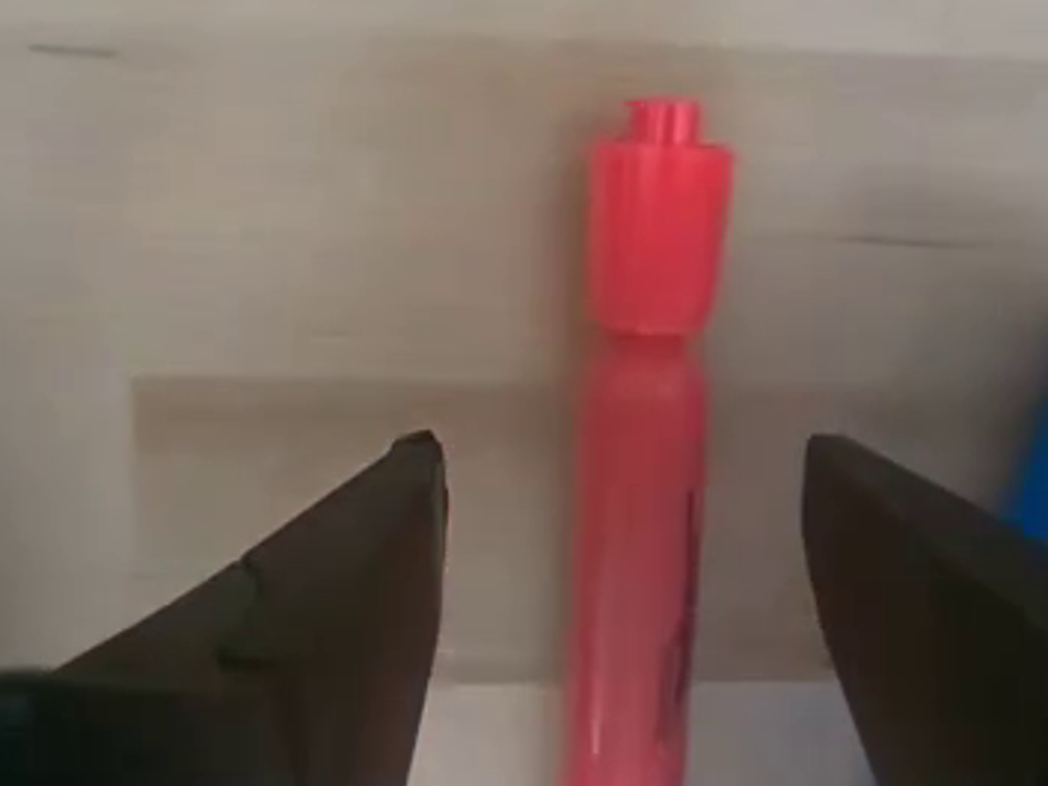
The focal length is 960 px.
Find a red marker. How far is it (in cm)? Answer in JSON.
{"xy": [657, 173], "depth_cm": 11.3}
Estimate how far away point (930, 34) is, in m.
0.13
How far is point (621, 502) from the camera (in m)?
0.12
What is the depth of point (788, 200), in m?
0.13
